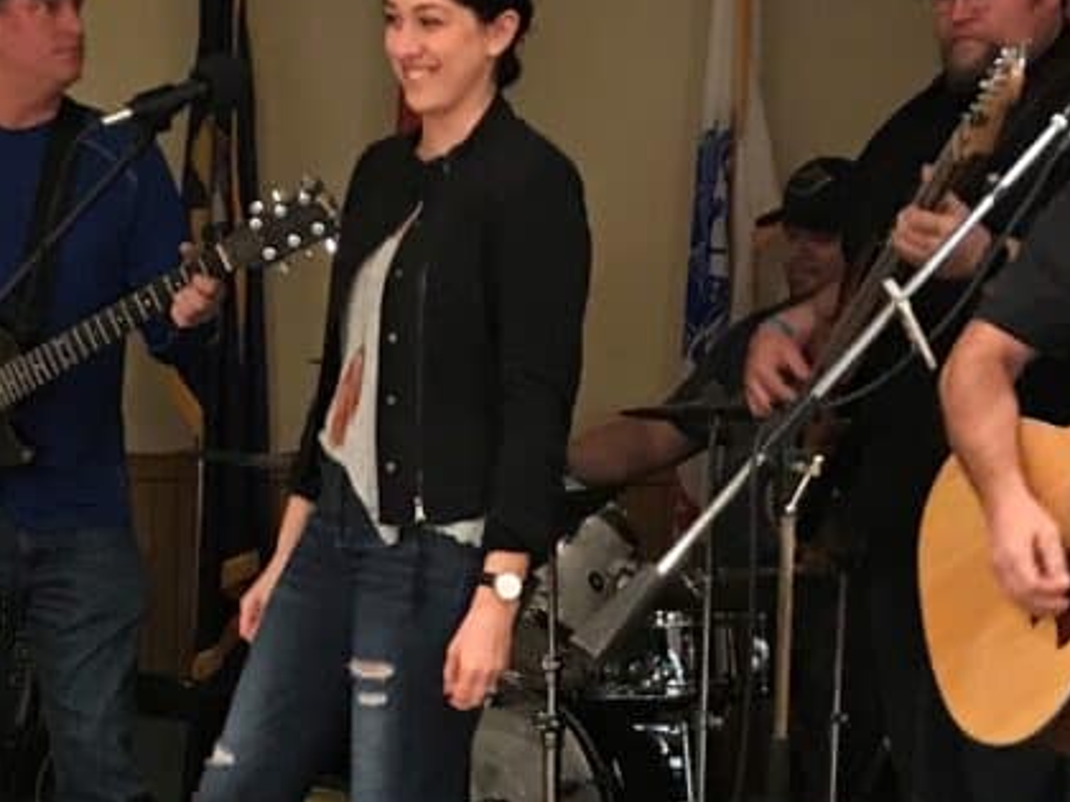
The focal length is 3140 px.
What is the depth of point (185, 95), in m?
3.580
